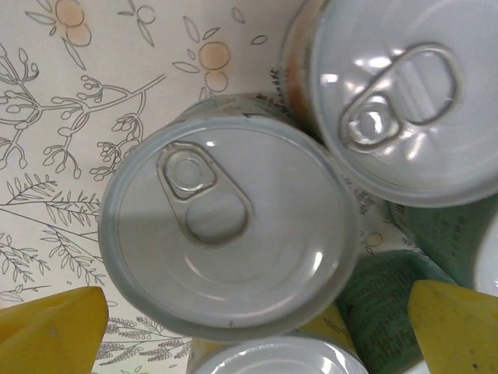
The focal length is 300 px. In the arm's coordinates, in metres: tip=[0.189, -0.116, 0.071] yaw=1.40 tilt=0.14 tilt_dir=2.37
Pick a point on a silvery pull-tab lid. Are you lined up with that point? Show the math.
Silvery pull-tab lid: at (225, 234)
Going straight down, the gripper lands at: (257, 297)
Offset right in the image ≈ -0.008 m
Offset up in the image ≈ 0.022 m
Image right, in the arm's axes = (cos(yaw), sin(yaw)) = (cos(1.40), sin(1.40)) = (0.170, 0.985)
Image up, in the arm's axes = (-sin(yaw), cos(yaw)) = (-0.985, 0.170)
Move = offset right * image right + offset up * image up = -0.008 * (0.170, 0.985) + 0.022 * (-0.985, 0.170) = (-0.023, -0.004) m
New position = tip + move = (0.189, -0.116) + (-0.023, -0.004) = (0.166, -0.120) m
Distance to move = sqrt((-0.023)^2 + (-0.004)^2) = 0.023 m
Lined up (within 0.02 m)? 0.023 >= 0.02, so no
